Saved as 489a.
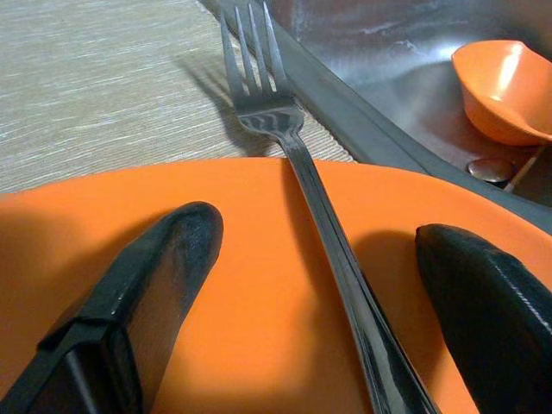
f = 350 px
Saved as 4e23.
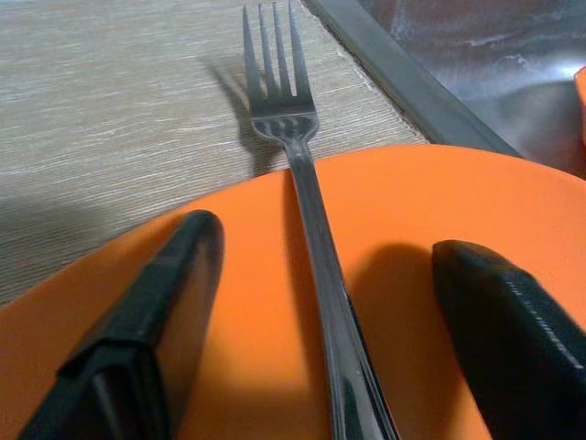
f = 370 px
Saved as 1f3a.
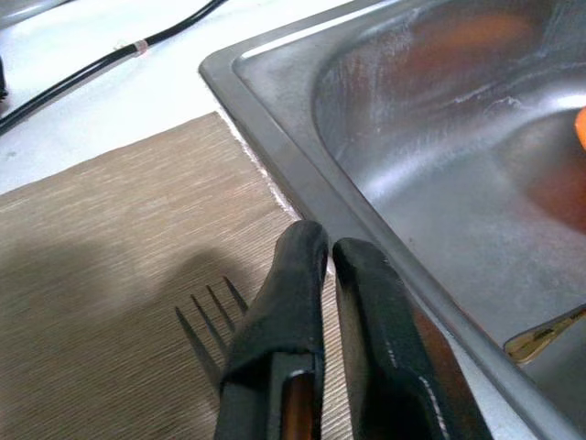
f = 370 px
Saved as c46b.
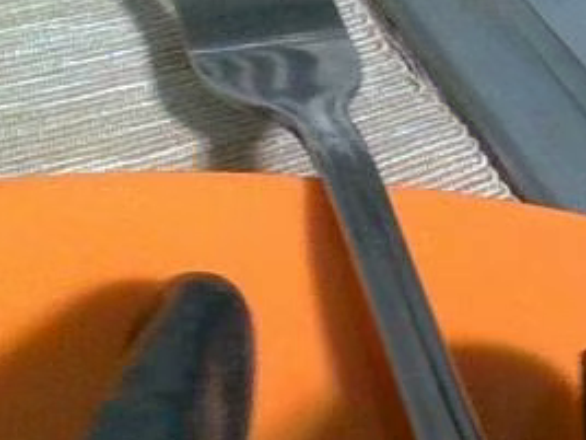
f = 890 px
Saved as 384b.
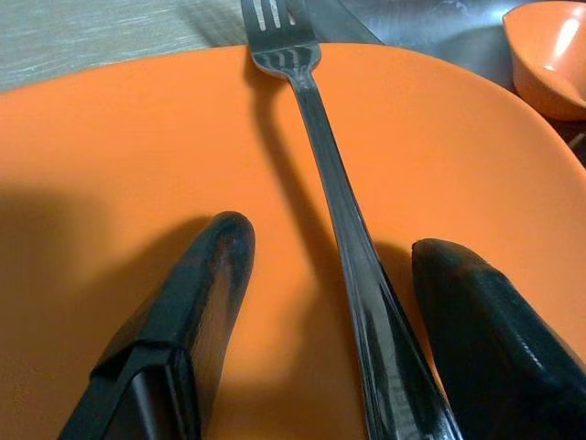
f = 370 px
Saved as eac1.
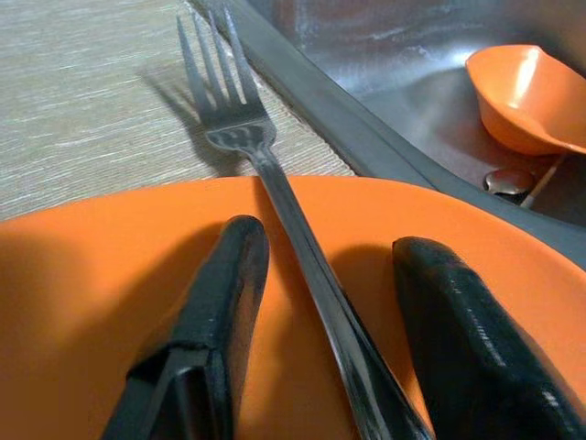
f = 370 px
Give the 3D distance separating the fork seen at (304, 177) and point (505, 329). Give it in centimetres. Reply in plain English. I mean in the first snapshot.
The distance of the fork seen at (304, 177) from point (505, 329) is about 7.1 cm.
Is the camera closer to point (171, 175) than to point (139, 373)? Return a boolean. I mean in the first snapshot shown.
False
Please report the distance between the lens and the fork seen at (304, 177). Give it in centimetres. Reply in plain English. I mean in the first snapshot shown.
The distance from the camera to the fork seen at (304, 177) comes out to 11.8 cm.
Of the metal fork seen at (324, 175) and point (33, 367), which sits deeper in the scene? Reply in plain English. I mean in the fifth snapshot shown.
Measured from the camera, the farther of the metal fork seen at (324, 175) and point (33, 367) is the metal fork seen at (324, 175).
